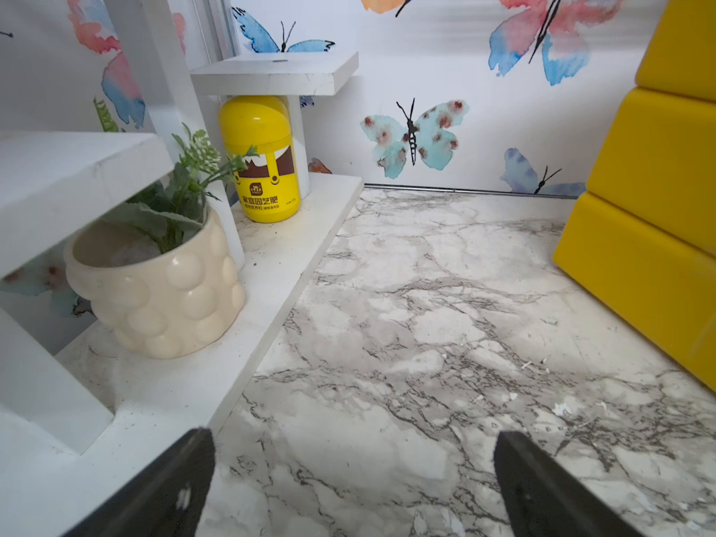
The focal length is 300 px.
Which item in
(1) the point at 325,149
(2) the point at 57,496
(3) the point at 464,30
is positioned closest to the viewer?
(2) the point at 57,496

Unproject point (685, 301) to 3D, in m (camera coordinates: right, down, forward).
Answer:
(0.224, 0.021, 0.209)

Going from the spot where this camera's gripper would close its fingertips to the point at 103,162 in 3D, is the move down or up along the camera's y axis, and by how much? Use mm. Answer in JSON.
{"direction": "up", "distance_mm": 93}

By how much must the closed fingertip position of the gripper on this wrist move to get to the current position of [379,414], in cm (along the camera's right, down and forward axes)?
(1.6, 4.2, 11.0)

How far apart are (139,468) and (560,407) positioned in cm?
26.8

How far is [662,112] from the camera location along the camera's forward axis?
0.676 ft

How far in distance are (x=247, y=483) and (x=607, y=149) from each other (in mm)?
345

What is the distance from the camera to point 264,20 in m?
0.406

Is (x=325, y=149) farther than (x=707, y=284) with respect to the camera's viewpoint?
Yes

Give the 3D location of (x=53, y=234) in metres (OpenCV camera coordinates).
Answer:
(-0.112, -0.012, 0.108)

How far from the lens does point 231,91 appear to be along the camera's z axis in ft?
0.958

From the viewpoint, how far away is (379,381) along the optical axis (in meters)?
0.222

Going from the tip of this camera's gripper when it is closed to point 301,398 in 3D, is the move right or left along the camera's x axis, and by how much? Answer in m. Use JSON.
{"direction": "left", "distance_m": 0.039}

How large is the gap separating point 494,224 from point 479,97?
173 mm

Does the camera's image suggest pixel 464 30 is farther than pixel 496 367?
Yes

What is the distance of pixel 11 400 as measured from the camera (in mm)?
145

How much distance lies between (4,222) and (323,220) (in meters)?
0.282

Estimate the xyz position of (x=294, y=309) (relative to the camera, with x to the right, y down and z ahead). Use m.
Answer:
(-0.059, 0.036, 0.278)

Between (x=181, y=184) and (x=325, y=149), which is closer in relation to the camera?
(x=181, y=184)

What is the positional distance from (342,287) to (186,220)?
0.150 m

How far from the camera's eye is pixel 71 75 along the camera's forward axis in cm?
28.3

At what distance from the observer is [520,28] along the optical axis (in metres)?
0.368

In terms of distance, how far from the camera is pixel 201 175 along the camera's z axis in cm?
23.5

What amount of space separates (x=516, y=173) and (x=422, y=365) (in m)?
0.363

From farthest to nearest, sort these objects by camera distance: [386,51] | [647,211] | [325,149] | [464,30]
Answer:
1. [325,149]
2. [386,51]
3. [464,30]
4. [647,211]

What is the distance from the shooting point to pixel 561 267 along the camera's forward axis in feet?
0.999

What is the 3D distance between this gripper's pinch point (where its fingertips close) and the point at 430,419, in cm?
12.5
